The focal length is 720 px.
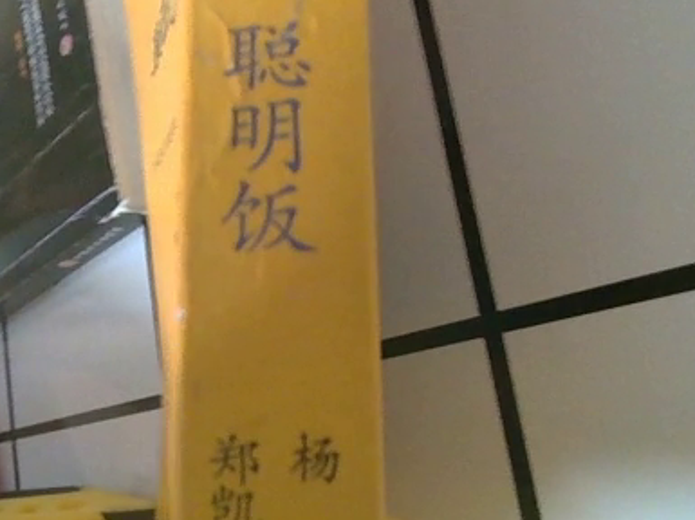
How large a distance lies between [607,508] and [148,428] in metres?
0.127

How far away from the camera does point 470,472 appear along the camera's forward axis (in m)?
0.134

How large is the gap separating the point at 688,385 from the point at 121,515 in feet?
0.429

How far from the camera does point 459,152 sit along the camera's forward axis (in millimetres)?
140

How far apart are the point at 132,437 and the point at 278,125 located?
176 millimetres

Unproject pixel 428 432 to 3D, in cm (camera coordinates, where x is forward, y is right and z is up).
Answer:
(14.0, 1.6, -3.4)

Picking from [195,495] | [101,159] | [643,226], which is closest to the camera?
[195,495]

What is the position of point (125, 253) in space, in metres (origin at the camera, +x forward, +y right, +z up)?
(0.210, -0.067, 0.002)

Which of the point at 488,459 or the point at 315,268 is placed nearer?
the point at 315,268

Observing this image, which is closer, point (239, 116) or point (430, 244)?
point (239, 116)

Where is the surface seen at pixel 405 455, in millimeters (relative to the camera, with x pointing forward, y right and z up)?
(143, 11, -39)

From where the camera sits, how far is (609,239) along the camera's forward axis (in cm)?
12.1

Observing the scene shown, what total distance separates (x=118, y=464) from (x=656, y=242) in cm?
16.1

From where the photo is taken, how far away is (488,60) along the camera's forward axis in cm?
13.7

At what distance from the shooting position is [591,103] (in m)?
0.125

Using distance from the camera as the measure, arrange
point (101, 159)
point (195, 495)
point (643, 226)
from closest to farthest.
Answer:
point (195, 495) → point (643, 226) → point (101, 159)

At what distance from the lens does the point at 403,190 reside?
14.8cm

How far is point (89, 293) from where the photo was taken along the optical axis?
0.222 metres

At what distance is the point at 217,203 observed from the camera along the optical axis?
0.048 metres

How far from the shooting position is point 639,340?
0.117 metres

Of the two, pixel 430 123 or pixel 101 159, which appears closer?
pixel 430 123

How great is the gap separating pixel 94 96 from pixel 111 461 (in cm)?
10.9

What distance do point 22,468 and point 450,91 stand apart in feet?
0.671
